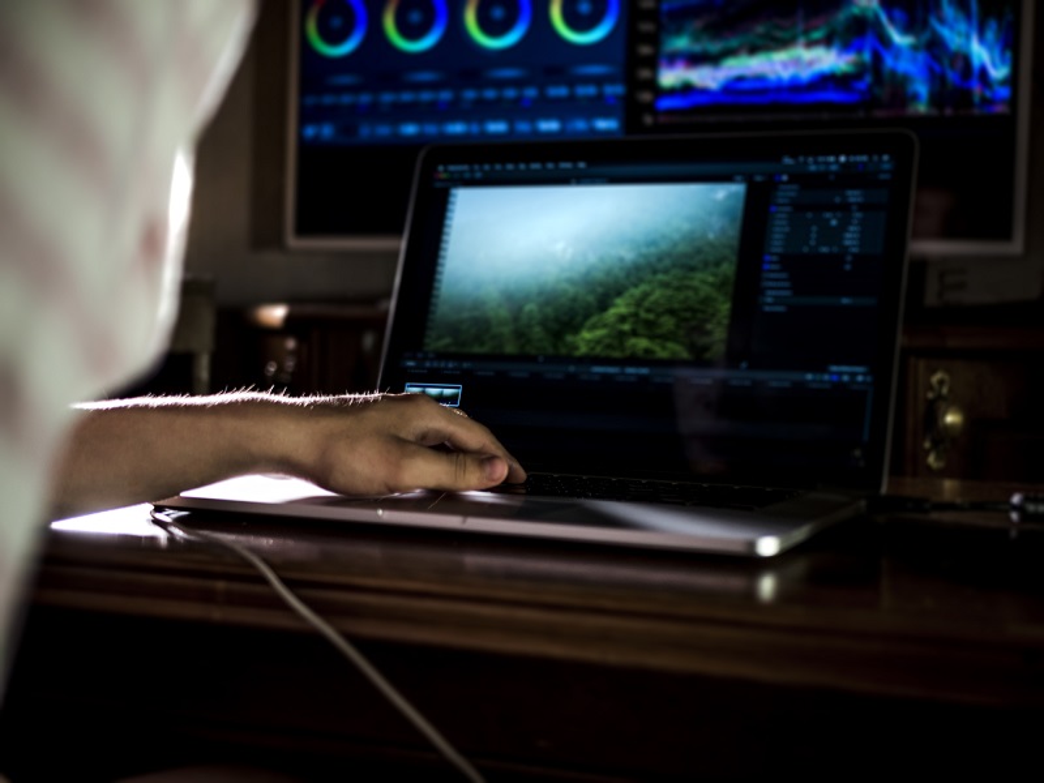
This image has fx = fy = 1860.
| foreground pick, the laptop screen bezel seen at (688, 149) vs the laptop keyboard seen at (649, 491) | laptop keyboard |
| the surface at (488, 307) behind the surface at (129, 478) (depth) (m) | 0.29 |
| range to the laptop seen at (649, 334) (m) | 1.25 |
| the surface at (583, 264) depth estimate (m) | 1.29 |
